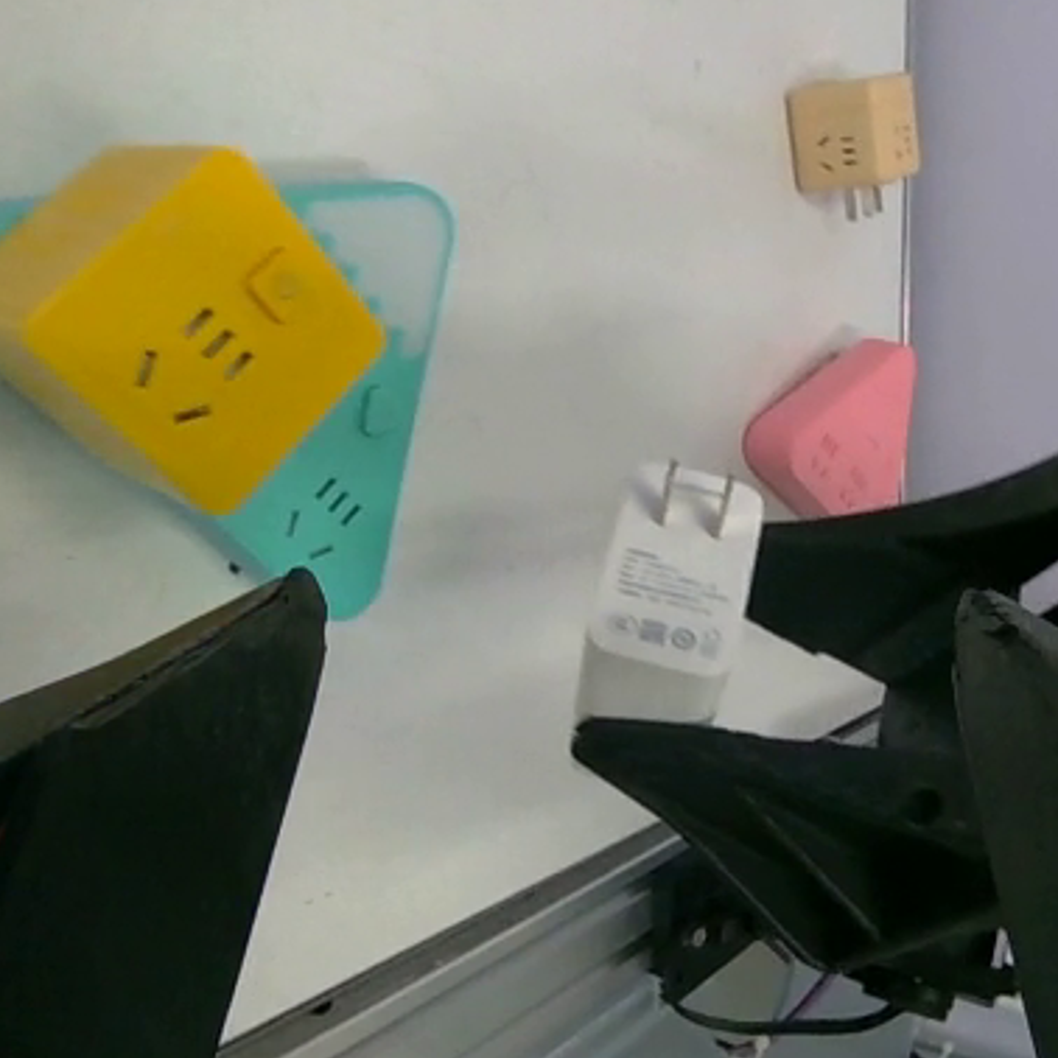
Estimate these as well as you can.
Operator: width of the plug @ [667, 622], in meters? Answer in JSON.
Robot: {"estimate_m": 0.031}
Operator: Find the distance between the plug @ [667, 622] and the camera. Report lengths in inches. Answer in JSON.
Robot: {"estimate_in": 8.9}
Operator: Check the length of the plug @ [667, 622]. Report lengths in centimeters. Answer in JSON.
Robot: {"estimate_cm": 5.6}
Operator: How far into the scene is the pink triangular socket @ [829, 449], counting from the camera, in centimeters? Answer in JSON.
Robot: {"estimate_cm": 60.1}
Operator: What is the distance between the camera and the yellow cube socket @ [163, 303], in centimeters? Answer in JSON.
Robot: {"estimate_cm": 22.0}
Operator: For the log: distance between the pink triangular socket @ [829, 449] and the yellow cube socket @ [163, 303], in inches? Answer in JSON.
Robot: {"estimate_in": 16.7}
